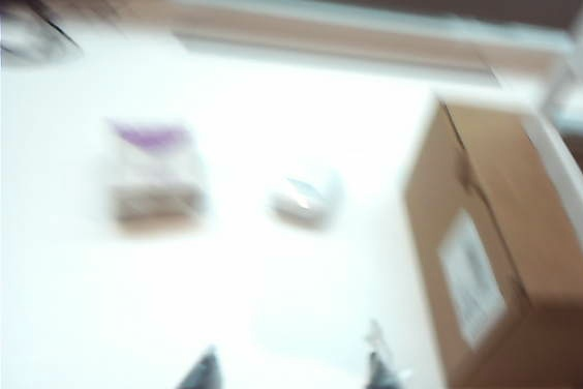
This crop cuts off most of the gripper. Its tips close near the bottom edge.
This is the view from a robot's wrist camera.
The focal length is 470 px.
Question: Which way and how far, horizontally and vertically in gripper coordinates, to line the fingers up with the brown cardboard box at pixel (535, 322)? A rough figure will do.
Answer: 95mm to the right and 74mm down

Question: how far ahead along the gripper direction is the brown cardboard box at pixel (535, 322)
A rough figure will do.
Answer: about 88mm

